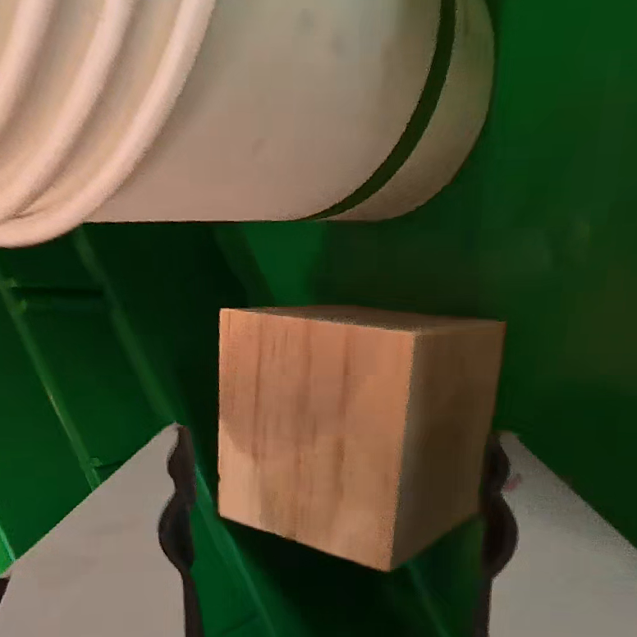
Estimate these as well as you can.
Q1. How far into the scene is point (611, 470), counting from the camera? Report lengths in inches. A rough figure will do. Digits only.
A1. 6

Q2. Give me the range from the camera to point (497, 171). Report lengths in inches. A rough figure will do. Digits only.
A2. 7

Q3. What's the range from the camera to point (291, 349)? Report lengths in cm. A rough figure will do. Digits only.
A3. 15

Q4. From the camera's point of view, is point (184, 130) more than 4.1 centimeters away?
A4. yes

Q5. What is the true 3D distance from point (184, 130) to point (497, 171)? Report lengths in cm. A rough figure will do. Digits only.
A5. 10

